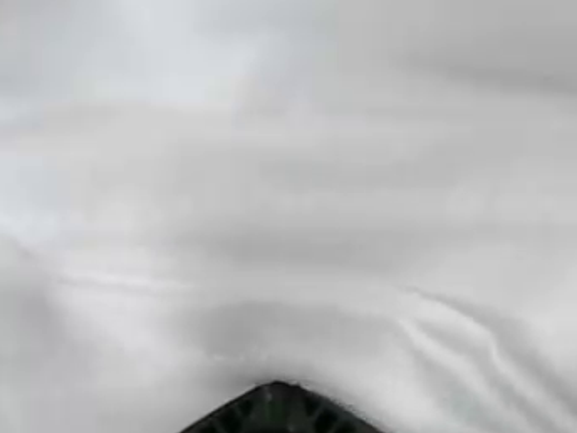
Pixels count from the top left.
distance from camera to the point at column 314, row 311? 12.4 cm
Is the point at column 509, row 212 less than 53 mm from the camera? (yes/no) no
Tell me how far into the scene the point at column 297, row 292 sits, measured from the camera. 12.4 cm
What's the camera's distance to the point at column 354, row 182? 11.9 cm
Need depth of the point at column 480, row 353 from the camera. 12.0 cm
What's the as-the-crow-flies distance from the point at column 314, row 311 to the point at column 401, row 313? 1.4 cm
